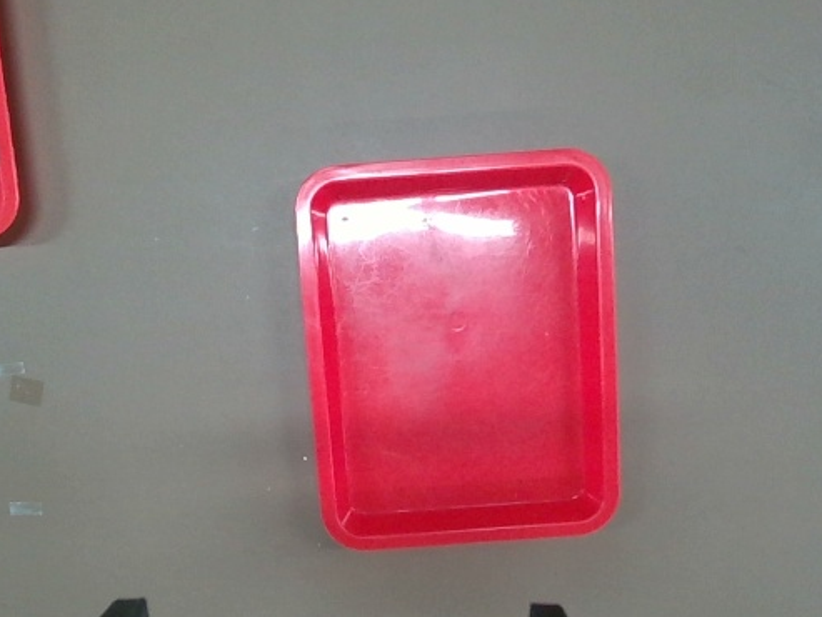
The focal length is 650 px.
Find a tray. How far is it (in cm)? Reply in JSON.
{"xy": [459, 272], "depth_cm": 57.1}
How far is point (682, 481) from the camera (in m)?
0.596
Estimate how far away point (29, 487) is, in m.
0.598
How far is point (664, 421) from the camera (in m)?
0.588
